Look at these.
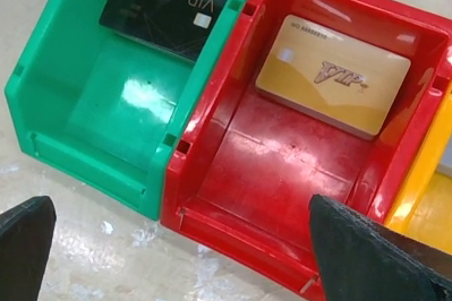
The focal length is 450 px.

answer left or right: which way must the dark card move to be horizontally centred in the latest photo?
right
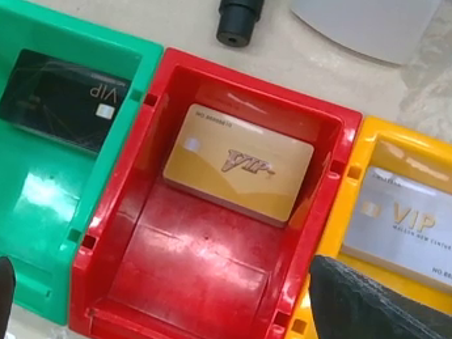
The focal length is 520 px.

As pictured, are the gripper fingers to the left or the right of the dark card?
right
